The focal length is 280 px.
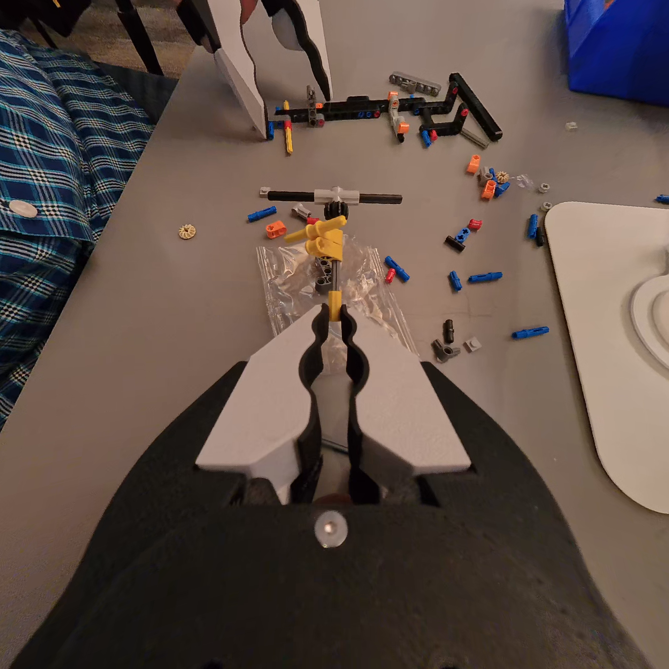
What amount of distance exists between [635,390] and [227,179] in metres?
0.34

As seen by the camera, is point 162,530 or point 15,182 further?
point 15,182

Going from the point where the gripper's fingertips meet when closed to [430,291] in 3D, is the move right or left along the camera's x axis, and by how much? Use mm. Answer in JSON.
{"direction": "right", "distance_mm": 71}

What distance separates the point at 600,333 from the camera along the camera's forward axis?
7.63 inches

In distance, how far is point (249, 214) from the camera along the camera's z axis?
0.764 ft

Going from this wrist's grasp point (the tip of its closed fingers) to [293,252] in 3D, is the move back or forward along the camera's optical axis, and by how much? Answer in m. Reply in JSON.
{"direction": "forward", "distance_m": 0.065}

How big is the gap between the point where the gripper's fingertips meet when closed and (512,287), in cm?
14.6

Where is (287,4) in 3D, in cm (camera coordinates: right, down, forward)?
(-3.8, -27.2, 23.1)

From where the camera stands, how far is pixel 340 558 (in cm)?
4.6

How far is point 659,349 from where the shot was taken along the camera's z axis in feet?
0.60

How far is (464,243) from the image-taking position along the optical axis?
22.5 centimetres

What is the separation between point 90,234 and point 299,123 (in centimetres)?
21.0

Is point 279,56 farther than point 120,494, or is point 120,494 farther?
point 279,56

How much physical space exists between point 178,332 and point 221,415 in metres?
0.14

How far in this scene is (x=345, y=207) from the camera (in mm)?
148

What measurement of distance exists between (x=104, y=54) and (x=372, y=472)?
2477 mm

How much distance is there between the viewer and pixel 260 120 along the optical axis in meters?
0.25

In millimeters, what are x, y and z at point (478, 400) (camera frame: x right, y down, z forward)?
(92, 42, 179)

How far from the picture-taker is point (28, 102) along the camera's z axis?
184mm

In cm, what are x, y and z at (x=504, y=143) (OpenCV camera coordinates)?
(16.4, -18.4, 27.0)

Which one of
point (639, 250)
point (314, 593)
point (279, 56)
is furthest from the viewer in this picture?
point (279, 56)

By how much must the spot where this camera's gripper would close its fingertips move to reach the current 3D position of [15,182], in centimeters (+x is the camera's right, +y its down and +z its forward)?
(-18.3, -7.2, 0.8)

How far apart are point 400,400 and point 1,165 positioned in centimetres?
24.7

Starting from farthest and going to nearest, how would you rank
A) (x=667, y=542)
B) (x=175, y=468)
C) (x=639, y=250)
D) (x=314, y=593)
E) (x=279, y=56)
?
1. (x=279, y=56)
2. (x=639, y=250)
3. (x=667, y=542)
4. (x=175, y=468)
5. (x=314, y=593)

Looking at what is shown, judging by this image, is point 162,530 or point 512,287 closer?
point 162,530

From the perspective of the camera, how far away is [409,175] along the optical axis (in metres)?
0.25

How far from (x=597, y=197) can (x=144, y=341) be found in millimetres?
384
